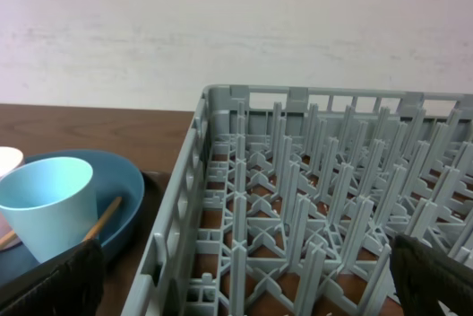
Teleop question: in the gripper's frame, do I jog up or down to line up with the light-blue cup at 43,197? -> down
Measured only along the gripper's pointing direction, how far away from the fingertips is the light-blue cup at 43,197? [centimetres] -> about 16.6 centimeters
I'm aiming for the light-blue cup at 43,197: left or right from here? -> left
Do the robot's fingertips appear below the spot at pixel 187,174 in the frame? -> yes
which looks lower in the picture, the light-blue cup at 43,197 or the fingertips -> the fingertips
